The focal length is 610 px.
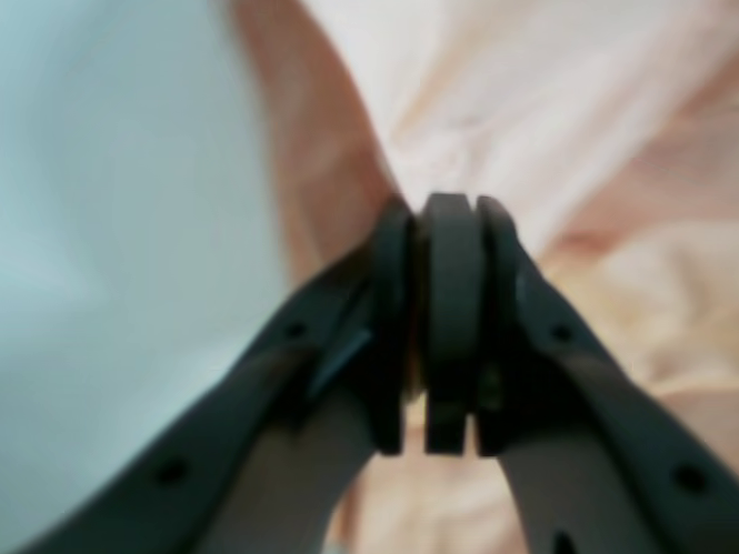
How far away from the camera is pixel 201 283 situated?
0.651ft

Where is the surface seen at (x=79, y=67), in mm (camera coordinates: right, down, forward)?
(-92, -68, 204)

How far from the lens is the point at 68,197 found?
0.21 metres

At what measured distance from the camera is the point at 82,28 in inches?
7.94

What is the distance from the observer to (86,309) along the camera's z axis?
0.21m

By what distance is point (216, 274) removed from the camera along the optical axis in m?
0.20

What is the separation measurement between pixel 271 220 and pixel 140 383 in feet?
0.23

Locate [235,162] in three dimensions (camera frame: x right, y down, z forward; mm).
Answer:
(-41, -36, 195)

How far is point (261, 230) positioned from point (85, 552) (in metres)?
0.14

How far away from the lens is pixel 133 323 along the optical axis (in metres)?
0.20

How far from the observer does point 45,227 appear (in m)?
0.21

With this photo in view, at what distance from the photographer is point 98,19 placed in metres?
0.20

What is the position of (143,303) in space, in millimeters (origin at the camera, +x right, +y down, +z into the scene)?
(-72, 9, 204)

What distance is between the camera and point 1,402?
218 millimetres
